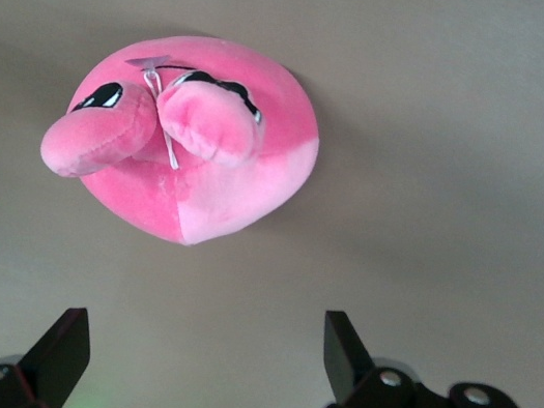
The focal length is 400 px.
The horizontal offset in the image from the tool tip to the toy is one centimetre left.
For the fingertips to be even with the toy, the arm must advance three centimetres.
